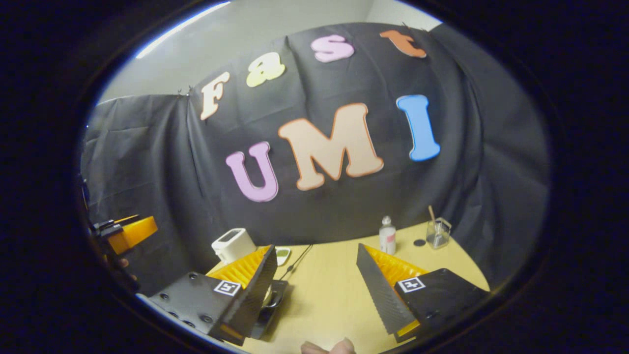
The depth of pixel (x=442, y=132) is 47.6 cm.
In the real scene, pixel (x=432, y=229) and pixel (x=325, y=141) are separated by 56.9 cm, point to point.
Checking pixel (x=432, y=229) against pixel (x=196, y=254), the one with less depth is pixel (x=432, y=229).
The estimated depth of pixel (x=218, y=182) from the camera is 70.3 cm.
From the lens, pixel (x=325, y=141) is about 59.1 cm away.
